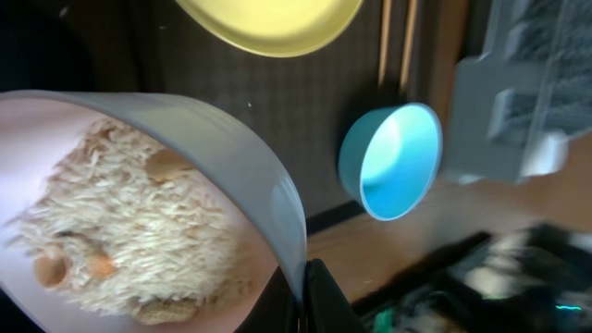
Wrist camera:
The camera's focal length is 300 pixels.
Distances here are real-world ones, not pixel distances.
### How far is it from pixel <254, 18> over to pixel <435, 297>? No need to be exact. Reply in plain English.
Roughly 48 cm in a straight line.

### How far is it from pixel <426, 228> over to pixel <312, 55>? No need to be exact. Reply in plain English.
Roughly 33 cm in a straight line.

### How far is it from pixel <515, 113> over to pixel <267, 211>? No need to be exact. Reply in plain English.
Roughly 38 cm in a straight line.

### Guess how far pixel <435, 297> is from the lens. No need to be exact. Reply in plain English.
47 cm, roughly.

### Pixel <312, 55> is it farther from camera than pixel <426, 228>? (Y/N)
N

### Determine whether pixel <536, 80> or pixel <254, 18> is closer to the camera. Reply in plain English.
Pixel <254, 18> is the nearer one.

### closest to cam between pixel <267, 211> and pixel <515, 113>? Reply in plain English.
It's pixel <267, 211>.

